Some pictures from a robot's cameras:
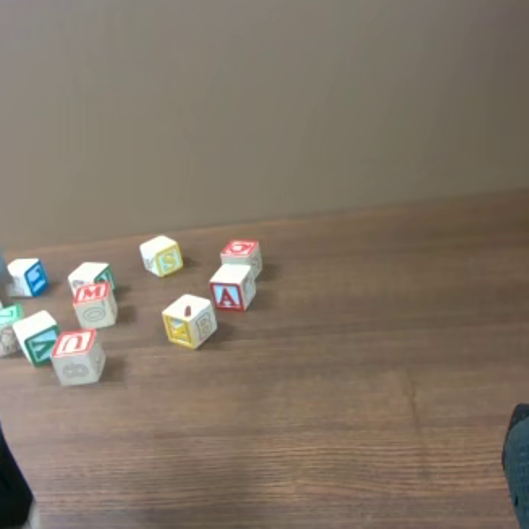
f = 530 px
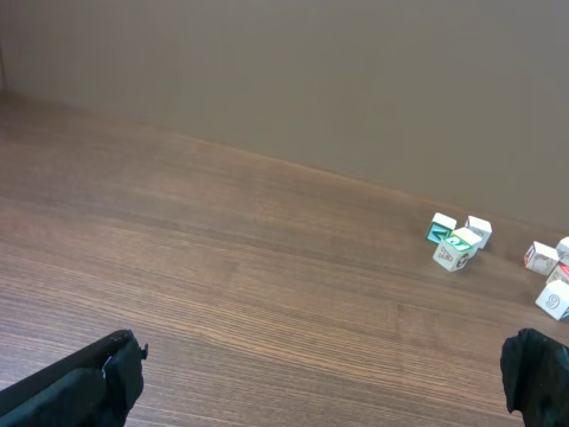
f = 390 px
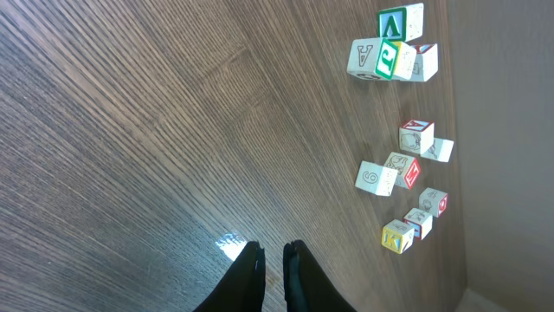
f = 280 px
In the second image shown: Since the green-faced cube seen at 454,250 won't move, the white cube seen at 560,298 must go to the left in the image to meet it.
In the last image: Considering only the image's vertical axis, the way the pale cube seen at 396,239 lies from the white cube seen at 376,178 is down.
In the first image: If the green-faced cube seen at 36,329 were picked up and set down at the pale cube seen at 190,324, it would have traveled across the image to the right.
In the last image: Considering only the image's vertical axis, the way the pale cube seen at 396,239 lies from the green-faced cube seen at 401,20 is down.
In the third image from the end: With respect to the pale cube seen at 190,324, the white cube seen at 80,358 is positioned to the left in the frame.
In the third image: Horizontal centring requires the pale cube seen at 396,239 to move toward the left.
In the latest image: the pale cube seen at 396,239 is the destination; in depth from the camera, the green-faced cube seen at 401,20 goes farther
